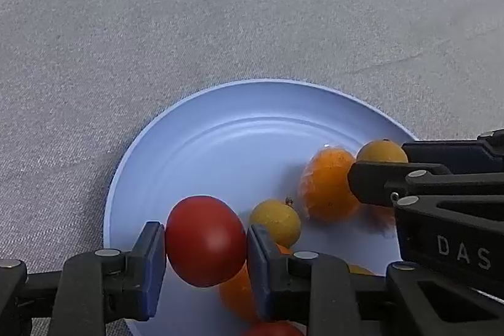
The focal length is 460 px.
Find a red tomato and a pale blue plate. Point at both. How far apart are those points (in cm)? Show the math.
Red tomato: at (205, 234), depth ≈ 14.6 cm
Pale blue plate: at (239, 143), depth ≈ 26.5 cm
Difference across the image ≈ 3.1 cm
Depth difference = 26.5 - 14.6 = 11.9 cm
Straight-line distance = √(difference across the image² + depth difference²) = √(3.1² + 11.9²) = 12.3 cm
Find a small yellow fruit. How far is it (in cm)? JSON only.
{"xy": [383, 148], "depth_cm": 20.2}
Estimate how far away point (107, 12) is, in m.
0.328
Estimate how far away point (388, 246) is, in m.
0.238
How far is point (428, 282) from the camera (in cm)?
8.7
